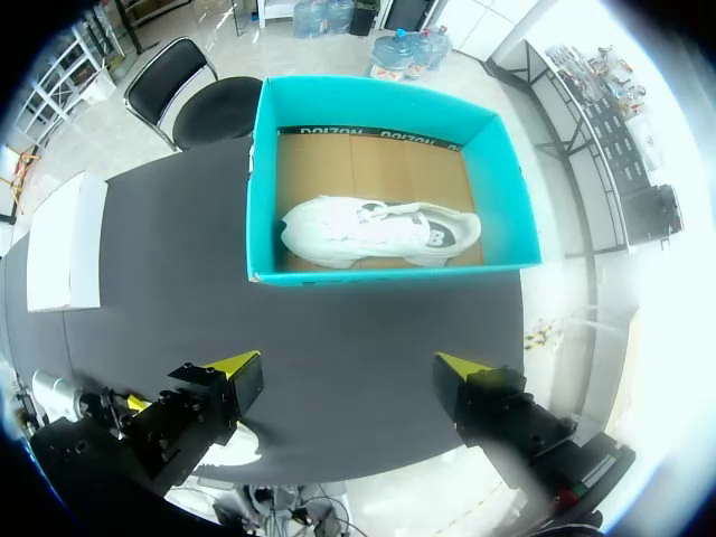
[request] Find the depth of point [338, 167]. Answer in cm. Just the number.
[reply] 39.1
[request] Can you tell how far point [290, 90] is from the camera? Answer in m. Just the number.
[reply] 0.264
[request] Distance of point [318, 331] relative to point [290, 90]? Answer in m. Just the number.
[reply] 0.380
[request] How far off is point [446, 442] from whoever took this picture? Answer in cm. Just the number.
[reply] 39.1
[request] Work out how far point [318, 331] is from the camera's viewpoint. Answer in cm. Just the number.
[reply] 37.0
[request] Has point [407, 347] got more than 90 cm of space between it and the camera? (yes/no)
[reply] No
